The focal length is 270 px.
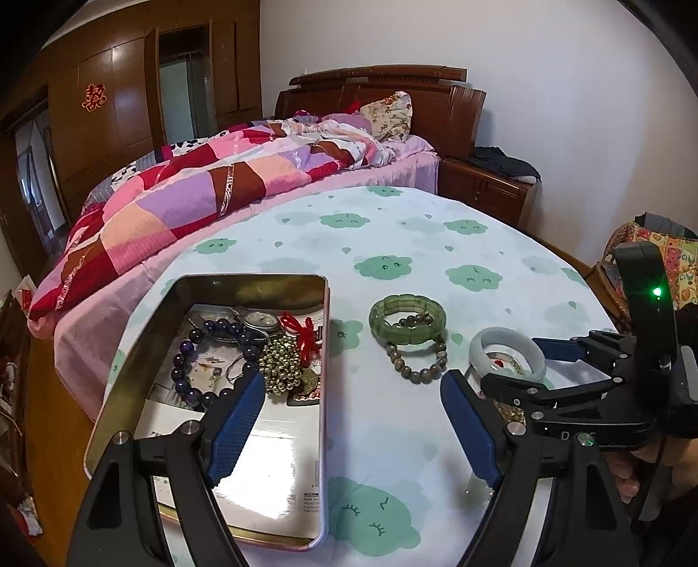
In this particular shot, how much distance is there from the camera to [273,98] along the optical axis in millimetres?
2402

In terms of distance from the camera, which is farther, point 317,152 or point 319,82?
point 319,82

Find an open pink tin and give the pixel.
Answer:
[325, 393]

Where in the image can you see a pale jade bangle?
(508, 353)

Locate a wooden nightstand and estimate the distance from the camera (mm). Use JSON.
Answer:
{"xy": [484, 192], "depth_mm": 1211}

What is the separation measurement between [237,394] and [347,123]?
1.562m

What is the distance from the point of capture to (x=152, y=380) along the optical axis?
6.68 inches

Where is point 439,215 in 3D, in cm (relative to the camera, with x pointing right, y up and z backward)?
(13.8, 13.4, -39.1)

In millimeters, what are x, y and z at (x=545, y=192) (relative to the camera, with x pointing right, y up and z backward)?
(1185, 665, -1229)

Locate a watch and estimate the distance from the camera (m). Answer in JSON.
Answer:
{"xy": [262, 322], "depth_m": 0.218}

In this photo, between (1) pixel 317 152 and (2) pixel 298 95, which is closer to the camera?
(1) pixel 317 152

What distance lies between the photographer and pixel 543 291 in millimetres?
264

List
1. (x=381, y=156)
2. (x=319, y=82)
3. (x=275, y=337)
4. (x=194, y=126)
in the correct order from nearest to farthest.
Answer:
(x=275, y=337) < (x=381, y=156) < (x=319, y=82) < (x=194, y=126)

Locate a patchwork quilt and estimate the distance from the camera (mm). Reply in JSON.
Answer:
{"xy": [218, 188], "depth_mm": 709}

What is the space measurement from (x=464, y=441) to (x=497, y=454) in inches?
0.89

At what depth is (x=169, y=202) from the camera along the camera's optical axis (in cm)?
61.6

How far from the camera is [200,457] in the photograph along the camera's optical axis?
6.1cm

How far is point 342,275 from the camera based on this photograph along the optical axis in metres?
0.291

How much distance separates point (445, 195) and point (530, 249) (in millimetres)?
1226

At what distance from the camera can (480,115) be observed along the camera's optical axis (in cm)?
114.6

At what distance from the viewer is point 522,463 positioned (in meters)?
0.054

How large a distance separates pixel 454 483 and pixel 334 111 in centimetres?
224.5

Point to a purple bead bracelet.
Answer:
(192, 349)
